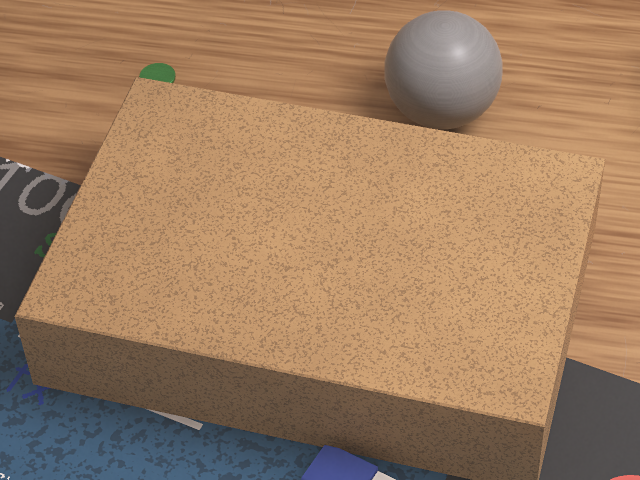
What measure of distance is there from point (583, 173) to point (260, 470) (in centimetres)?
19.0

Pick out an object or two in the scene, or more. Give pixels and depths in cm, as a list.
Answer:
- coin (158, 72): 82.9 cm
- box (320, 279): 67.5 cm

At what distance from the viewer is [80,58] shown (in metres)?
0.841

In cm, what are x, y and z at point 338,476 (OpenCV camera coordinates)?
(0.7, 9.5, 65.6)

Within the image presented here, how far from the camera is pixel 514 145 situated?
2.371 ft

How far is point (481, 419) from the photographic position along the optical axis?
633 mm

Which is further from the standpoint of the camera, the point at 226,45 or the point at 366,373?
the point at 226,45

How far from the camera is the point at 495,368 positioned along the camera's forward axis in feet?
2.110

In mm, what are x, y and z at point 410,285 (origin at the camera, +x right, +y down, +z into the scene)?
(37, 19, 672)

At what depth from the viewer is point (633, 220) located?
0.757m

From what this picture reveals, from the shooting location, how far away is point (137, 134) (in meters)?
0.734

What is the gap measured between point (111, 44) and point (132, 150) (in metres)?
0.136

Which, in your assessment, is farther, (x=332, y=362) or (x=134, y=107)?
(x=134, y=107)

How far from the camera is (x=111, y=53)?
842mm

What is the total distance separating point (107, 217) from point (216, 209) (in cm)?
4.7

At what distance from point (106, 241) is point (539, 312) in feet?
0.604

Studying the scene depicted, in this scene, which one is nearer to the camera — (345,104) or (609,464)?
(609,464)

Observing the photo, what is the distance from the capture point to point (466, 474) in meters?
0.664
